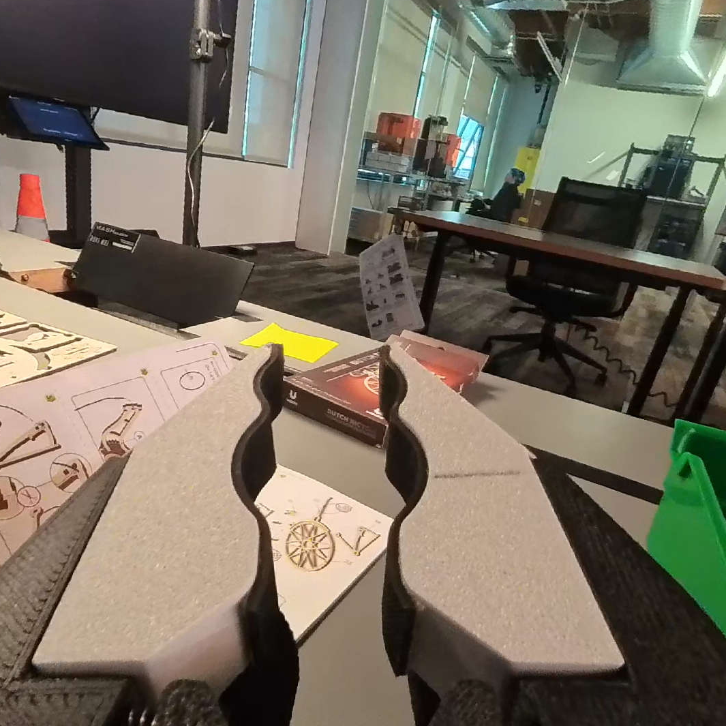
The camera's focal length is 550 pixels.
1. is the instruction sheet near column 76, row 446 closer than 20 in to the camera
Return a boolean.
true
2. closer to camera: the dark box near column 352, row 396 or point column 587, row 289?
The dark box near column 352, row 396 is nearer the lens.
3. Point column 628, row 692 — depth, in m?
Close to 0.06 m.
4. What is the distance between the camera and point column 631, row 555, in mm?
It's about 77 mm away.
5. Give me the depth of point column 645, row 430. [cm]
50 cm, roughly.
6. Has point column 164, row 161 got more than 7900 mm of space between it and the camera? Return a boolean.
false
